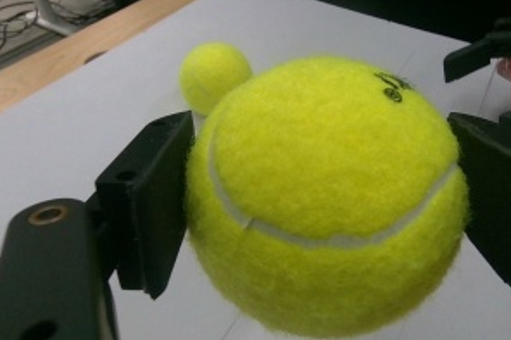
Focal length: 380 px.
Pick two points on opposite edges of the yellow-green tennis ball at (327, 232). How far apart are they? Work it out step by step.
Real span ≈ 5.3 cm
Endpoints: (327, 57), (327, 337)
Span in the image = 337 − 57 = 280 px
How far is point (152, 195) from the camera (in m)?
0.076
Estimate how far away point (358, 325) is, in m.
0.068
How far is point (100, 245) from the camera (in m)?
0.072
